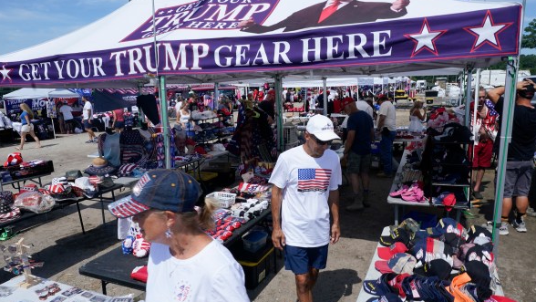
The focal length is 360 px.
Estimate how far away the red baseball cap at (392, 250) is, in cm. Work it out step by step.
Edge pixels: (377, 254), (407, 247)
Real size ~ 30.8 cm
Apparent size = sqrt((407 - 377)**2 + (254 - 247)**2) = 31 px
Depth = focal length * real size / apparent size = 360 * 30.8 / 31 = 357.7 cm
